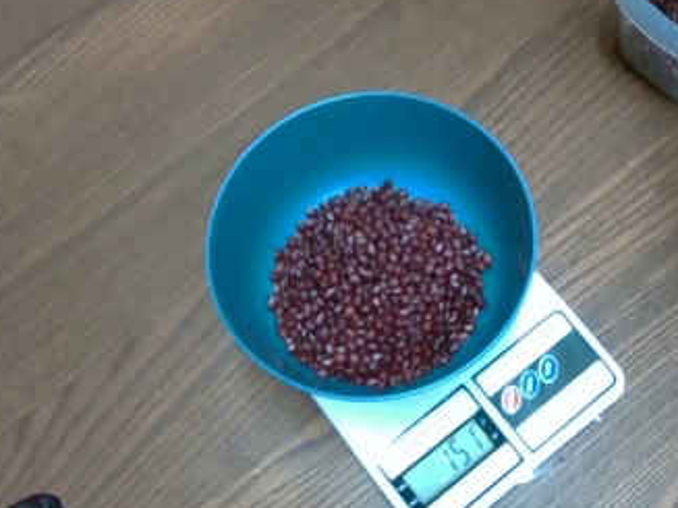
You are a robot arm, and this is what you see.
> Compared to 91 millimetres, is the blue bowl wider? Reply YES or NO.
YES
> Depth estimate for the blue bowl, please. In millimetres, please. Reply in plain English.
The blue bowl sits 390 millimetres from the camera.
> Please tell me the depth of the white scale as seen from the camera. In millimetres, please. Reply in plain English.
The depth at the white scale is 387 millimetres.
